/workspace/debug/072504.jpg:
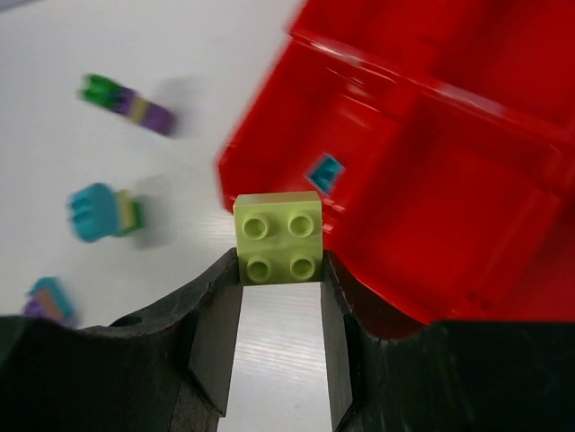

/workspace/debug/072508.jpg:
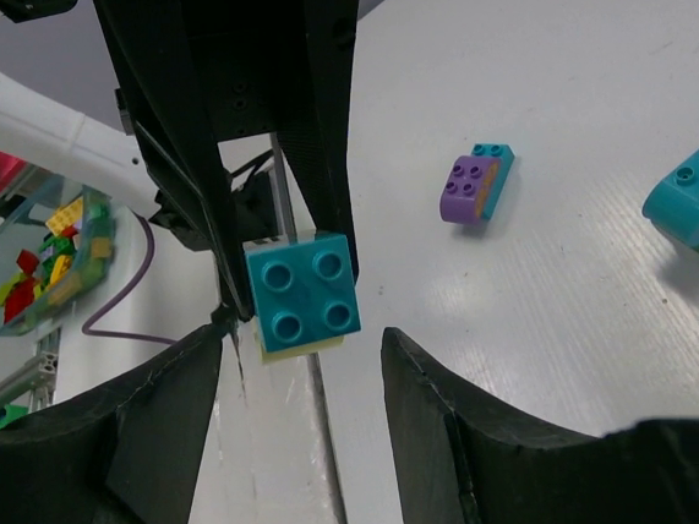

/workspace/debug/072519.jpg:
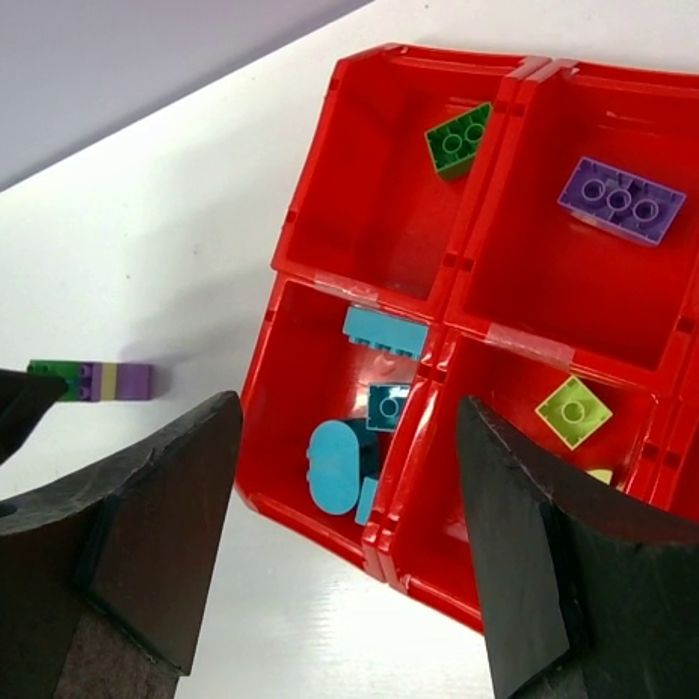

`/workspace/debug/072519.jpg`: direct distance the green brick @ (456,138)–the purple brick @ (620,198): 111mm.
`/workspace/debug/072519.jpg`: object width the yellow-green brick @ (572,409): 31mm.
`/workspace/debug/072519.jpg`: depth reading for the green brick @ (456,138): 388mm.
